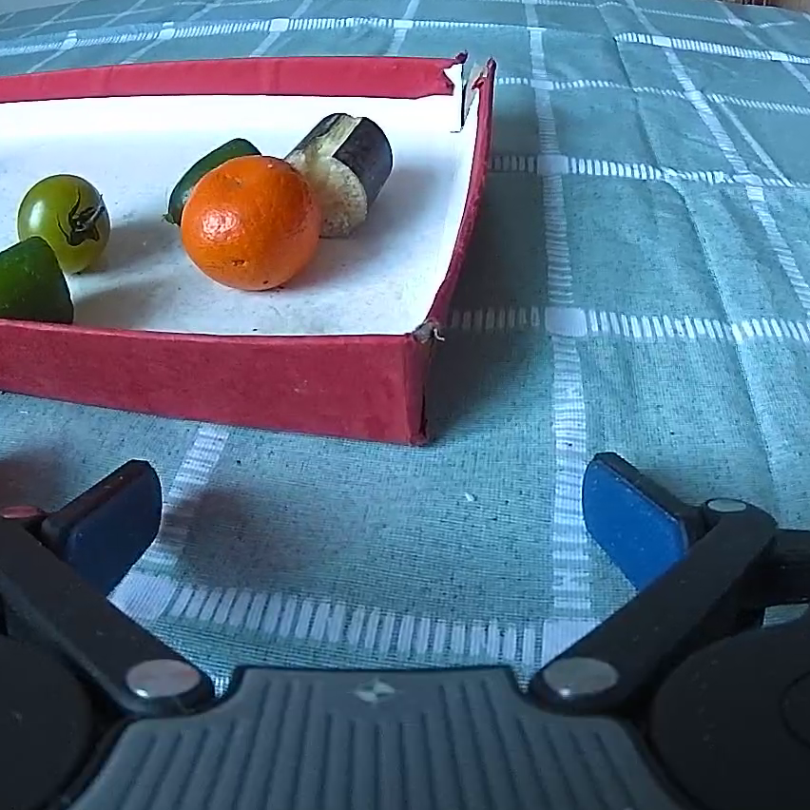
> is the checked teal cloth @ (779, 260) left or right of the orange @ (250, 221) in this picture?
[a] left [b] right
b
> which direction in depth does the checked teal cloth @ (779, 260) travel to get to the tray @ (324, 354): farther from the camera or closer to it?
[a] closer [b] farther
a
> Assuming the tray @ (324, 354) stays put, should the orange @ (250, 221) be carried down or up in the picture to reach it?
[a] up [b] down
b
